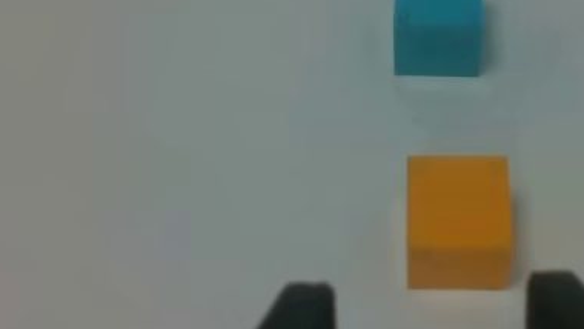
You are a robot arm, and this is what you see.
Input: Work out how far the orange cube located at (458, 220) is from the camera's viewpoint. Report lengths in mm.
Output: Its depth is about 351 mm.
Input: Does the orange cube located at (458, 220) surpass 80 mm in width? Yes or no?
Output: no
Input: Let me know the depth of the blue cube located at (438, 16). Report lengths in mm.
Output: I'd say 409 mm.
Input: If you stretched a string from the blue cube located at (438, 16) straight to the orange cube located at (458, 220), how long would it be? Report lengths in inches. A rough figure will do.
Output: 4 in
